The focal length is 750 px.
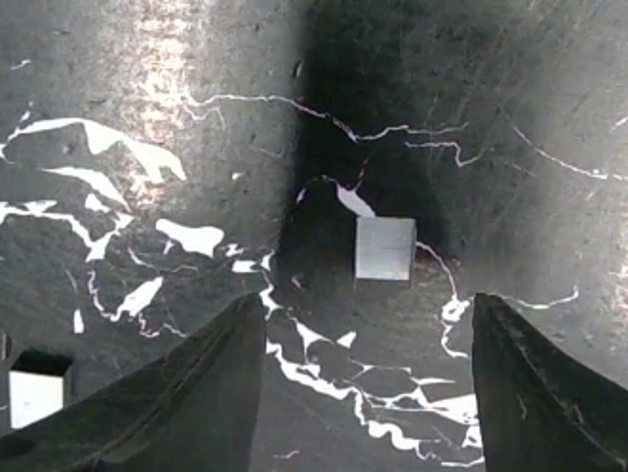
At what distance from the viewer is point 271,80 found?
150 mm

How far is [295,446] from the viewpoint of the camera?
7.39 inches

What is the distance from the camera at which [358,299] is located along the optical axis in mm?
170

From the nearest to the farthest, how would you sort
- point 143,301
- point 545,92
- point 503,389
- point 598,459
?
point 598,459 → point 503,389 → point 545,92 → point 143,301

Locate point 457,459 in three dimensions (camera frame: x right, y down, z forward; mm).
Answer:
(36, 56, 186)

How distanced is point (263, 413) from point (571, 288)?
79 millimetres

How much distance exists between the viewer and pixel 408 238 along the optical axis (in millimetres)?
162

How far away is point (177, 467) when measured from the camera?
0.285 ft

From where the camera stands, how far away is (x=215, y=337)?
0.12 meters

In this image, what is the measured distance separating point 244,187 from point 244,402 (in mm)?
49

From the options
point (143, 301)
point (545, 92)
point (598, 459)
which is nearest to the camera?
point (598, 459)

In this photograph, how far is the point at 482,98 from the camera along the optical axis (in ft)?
0.49

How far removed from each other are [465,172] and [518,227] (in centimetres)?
1.8

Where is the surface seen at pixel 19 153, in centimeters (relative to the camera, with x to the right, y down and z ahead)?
(-6.1, -1.7, 16.1)

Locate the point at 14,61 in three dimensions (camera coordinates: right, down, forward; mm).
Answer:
(-60, -35, 153)

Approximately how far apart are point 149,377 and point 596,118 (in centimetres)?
10.1

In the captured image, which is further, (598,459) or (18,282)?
(18,282)

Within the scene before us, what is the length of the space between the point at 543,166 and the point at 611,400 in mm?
73

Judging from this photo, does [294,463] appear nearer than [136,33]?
No

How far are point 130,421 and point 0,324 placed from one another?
0.347 ft

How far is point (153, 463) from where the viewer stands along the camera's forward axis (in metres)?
0.08

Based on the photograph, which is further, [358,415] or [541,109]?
[358,415]

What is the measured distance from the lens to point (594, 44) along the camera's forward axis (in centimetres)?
14.2
